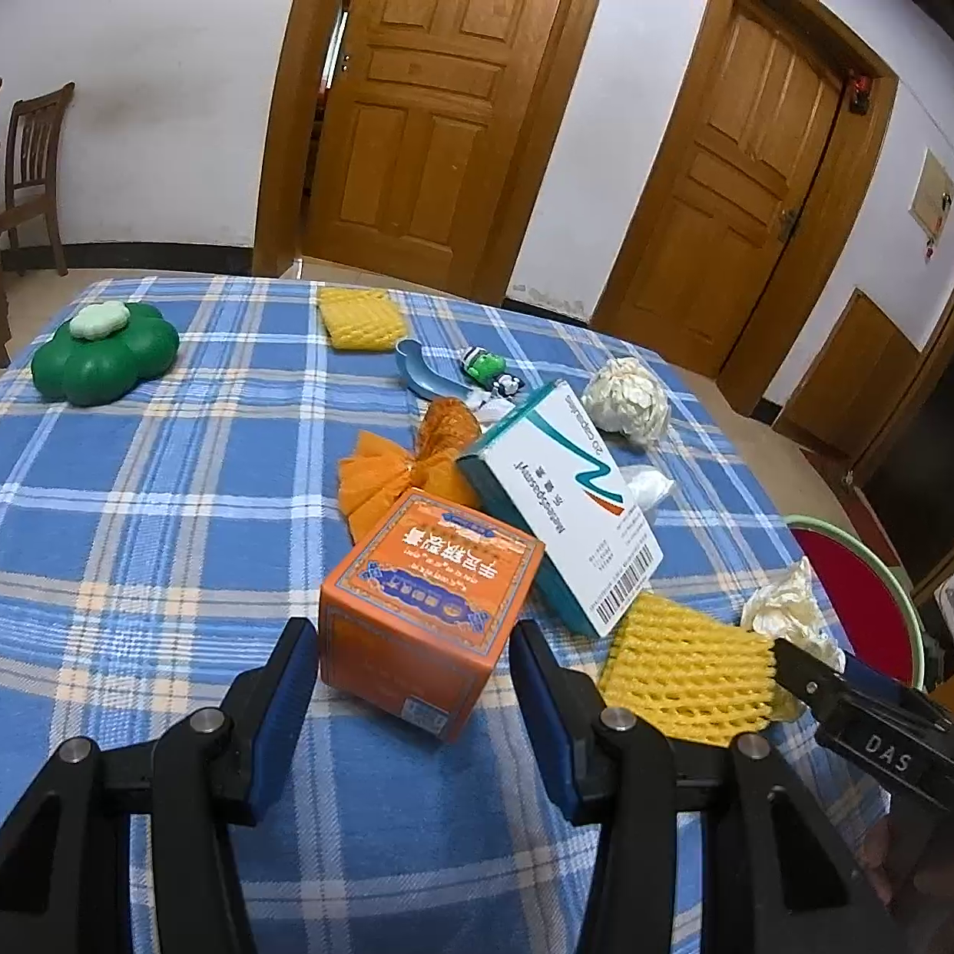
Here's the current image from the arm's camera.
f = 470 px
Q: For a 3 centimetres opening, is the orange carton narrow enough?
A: no
